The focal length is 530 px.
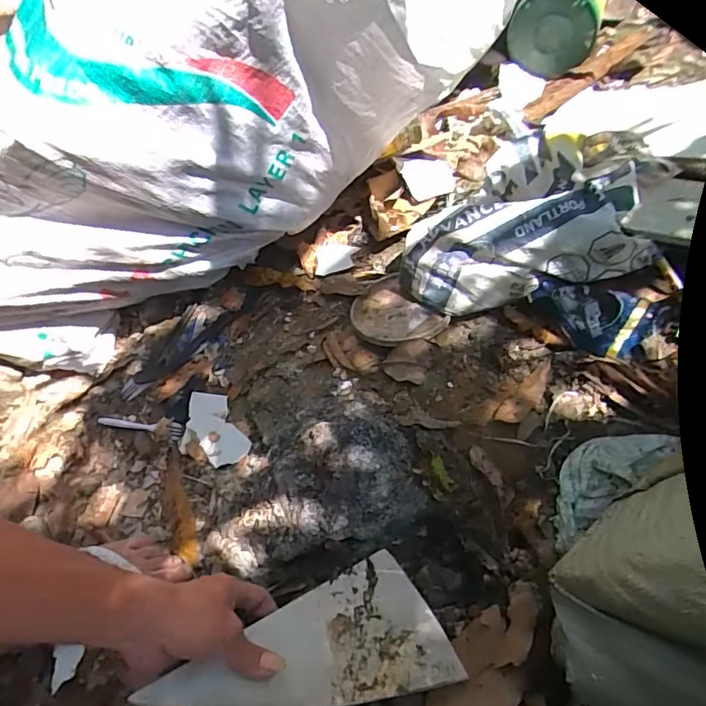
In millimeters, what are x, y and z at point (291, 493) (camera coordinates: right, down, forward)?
(-72, 164, 620)

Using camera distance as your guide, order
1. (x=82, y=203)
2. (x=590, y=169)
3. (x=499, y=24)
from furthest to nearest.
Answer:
(x=499, y=24), (x=590, y=169), (x=82, y=203)

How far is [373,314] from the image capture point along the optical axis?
2.600 ft

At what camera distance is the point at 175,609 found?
1.285 feet

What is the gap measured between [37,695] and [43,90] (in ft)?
2.20

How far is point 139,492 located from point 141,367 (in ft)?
0.69

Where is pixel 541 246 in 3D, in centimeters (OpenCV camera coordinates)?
(24.3, -13.7, 68.1)

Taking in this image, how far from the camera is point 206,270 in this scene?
818mm

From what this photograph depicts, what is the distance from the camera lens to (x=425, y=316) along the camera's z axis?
767mm

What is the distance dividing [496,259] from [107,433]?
0.61 meters

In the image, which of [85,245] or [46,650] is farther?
[85,245]

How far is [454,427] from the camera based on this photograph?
2.118 ft

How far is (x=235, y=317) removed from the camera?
83.8 centimetres

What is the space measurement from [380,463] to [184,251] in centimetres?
41.7

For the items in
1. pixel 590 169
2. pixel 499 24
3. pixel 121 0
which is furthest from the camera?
pixel 499 24

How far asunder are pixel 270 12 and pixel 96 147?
0.25 meters

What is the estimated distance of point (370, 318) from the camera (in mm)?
787

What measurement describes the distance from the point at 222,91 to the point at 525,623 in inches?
26.12

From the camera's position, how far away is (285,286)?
0.86 metres

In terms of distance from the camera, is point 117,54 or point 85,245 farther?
point 85,245

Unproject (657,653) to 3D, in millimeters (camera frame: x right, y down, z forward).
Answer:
(206, 203, 358)

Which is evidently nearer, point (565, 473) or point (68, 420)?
point (565, 473)

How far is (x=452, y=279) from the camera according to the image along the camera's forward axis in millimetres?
736
